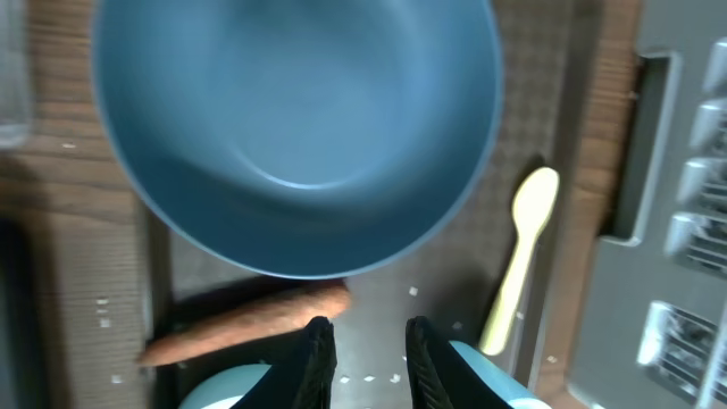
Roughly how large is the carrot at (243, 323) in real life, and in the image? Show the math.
True span ≈ 12.6 cm
Edges: (143, 352), (349, 294)
Span in pixels = sqrt((349 - 143)^2 + (352 - 294)^2) = 214 px
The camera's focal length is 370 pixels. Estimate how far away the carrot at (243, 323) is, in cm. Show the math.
Depth = focal length * true span / span in pixels = 370 * 12.6 / 214 = 21.8 cm
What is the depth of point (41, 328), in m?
0.214
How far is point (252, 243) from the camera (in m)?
0.203
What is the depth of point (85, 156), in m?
0.203
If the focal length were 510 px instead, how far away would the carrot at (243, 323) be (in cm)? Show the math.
Depth = focal length * true span / span in pixels = 510 * 12.6 / 214 = 30.0 cm
